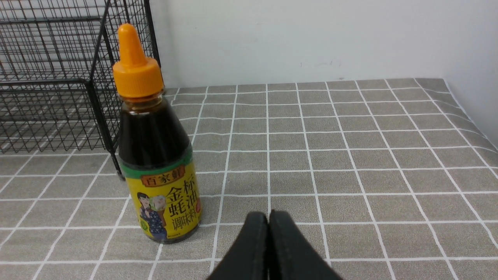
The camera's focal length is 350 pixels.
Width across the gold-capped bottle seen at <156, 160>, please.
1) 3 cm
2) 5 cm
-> 2)
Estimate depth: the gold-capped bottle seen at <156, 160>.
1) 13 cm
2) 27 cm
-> 2)
